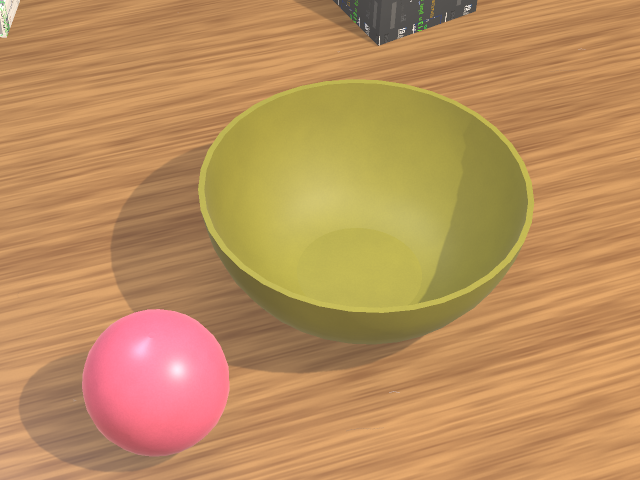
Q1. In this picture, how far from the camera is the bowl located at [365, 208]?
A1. 72.4 centimeters

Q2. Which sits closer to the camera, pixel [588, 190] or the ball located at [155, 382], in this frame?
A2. the ball located at [155, 382]

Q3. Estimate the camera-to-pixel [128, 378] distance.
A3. 57.2 centimeters

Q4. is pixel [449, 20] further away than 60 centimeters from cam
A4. yep

